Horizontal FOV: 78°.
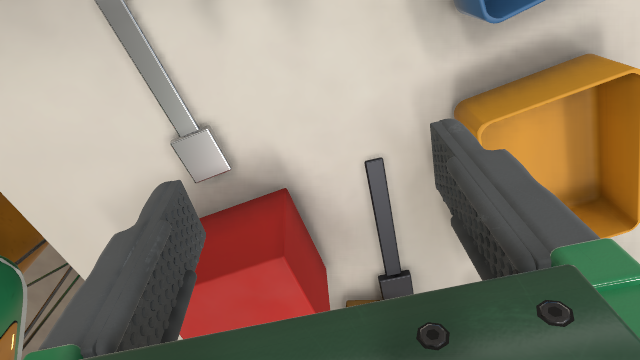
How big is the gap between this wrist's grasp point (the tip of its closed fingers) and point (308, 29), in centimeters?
16.0

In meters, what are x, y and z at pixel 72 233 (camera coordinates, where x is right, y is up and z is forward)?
(-0.218, -0.047, 0.347)

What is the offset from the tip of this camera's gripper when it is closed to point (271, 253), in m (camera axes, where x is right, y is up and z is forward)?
(-0.029, -0.048, 0.110)

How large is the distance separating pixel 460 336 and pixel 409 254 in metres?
0.333

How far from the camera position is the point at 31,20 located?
0.262 meters

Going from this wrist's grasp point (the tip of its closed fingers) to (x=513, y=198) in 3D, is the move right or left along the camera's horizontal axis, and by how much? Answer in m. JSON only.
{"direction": "right", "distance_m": 0.050}

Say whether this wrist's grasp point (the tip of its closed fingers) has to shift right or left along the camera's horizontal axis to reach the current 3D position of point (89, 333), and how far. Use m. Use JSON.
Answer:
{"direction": "left", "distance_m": 0.049}

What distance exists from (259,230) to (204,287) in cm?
5.5

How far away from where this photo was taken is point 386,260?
0.376 metres

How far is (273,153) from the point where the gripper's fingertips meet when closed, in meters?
0.171

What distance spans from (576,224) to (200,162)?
27.3 centimetres

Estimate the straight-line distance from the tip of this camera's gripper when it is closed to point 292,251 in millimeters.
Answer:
139

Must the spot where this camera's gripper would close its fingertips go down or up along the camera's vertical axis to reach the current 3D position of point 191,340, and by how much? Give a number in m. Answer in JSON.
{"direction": "down", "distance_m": 0.027}

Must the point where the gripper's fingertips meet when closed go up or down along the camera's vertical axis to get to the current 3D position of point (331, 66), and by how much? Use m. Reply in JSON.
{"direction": "up", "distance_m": 0.084}

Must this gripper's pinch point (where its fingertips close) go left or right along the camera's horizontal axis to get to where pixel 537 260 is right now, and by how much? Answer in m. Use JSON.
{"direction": "right", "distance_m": 0.047}

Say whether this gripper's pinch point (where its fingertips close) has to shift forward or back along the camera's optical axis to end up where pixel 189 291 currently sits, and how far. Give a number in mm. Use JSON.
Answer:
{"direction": "back", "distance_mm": 23}

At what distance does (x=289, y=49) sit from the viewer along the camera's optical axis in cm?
28.0

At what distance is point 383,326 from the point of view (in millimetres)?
62

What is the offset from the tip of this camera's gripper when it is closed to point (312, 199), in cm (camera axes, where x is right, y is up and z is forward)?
(-0.3, -1.6, 18.9)

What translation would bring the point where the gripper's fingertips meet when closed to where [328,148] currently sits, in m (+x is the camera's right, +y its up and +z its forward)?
(0.010, 0.026, 0.166)
